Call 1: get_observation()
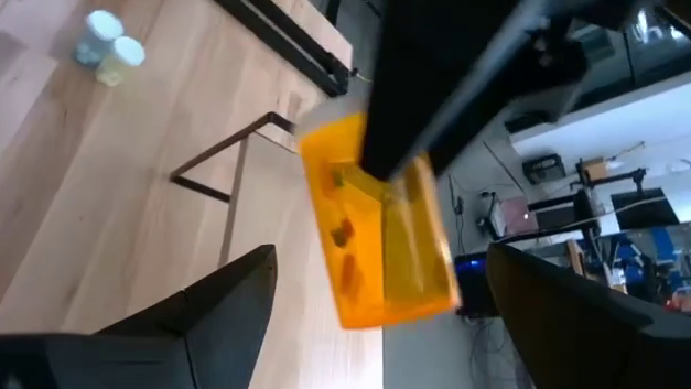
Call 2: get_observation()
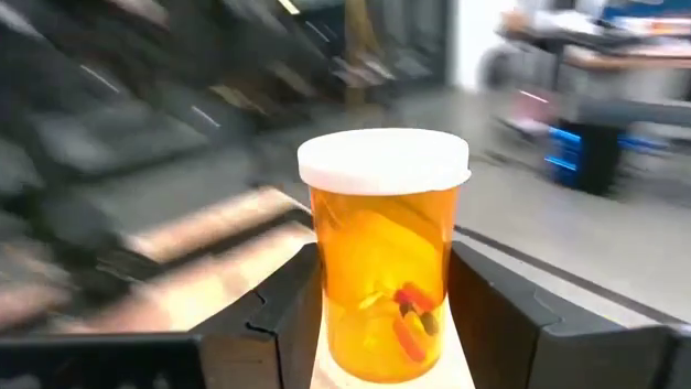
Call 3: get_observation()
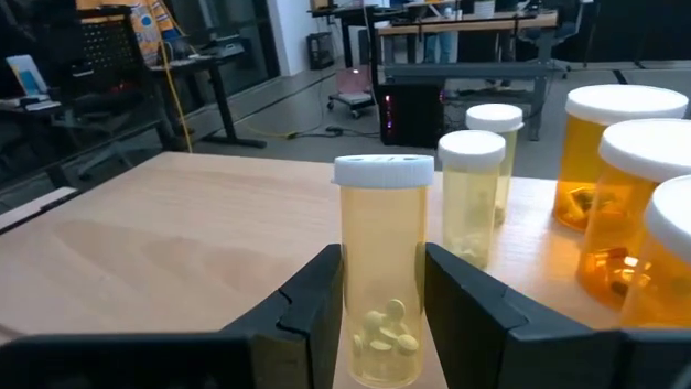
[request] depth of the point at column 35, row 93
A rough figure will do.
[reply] Approximately 206 centimeters
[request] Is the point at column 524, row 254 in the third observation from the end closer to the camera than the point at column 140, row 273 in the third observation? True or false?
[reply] True
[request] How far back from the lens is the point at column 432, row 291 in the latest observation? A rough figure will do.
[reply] Approximately 9 centimeters
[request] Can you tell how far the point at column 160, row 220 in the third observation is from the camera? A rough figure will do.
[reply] Approximately 24 centimeters
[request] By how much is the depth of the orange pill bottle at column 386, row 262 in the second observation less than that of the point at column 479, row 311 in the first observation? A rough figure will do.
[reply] 249 centimeters
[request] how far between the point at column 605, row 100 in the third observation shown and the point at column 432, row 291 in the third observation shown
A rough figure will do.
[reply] Approximately 13 centimeters
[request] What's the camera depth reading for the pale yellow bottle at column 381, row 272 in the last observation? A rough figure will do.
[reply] Approximately 10 centimeters
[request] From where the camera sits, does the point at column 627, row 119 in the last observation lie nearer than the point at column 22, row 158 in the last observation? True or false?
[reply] True
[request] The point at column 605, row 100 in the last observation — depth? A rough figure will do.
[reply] Approximately 16 centimeters
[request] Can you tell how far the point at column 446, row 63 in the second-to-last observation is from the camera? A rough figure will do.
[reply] Approximately 493 centimeters
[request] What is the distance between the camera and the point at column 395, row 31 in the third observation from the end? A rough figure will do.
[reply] Approximately 8 centimeters
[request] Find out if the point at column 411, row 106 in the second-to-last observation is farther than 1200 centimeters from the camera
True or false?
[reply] False
